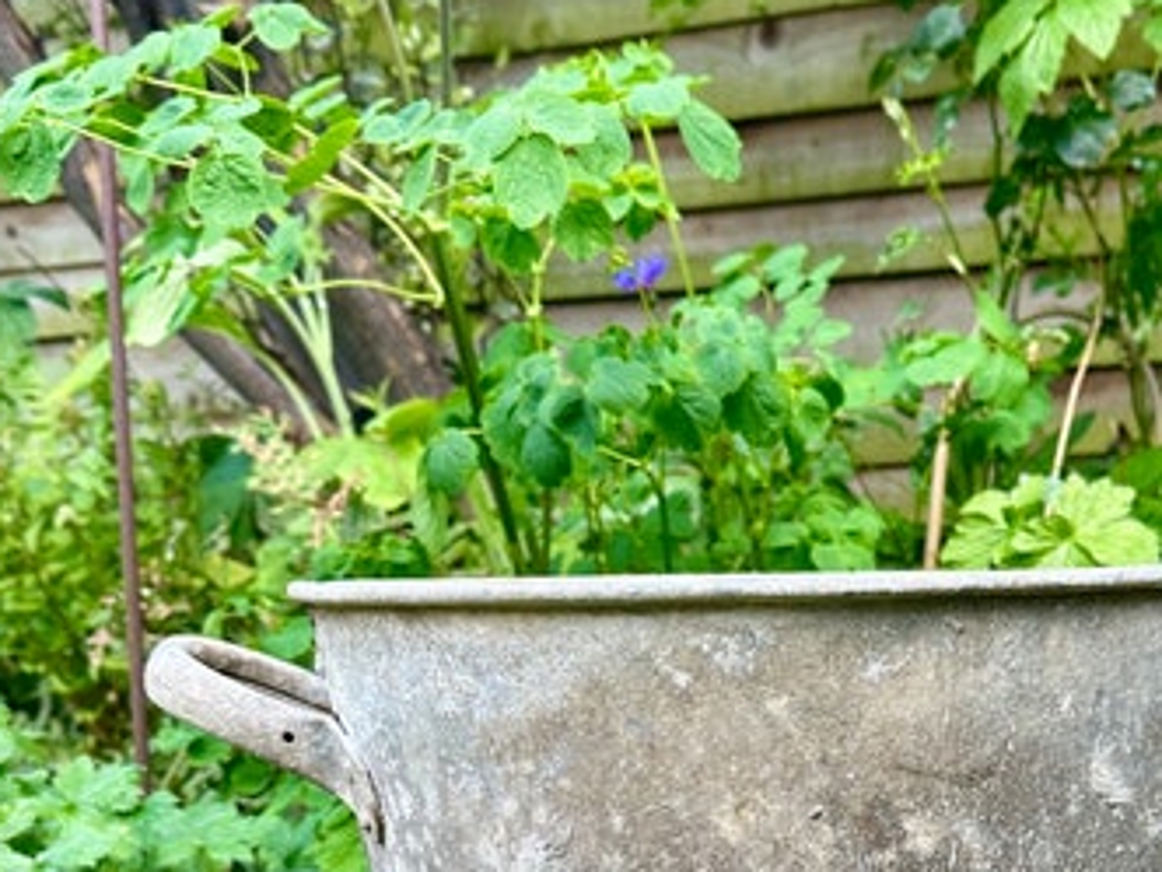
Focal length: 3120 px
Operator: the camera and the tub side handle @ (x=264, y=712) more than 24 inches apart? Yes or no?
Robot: yes
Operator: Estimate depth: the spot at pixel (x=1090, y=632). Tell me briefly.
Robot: The spot at pixel (x=1090, y=632) appears at a camera distance of 40.7 inches.
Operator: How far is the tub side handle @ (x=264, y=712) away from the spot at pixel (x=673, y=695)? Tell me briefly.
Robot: distance from the tub side handle @ (x=264, y=712) to the spot at pixel (x=673, y=695) is roughly 7.8 inches
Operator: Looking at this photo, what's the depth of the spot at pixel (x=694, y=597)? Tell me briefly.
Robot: Measured from the camera, the spot at pixel (x=694, y=597) is 40.3 inches away.
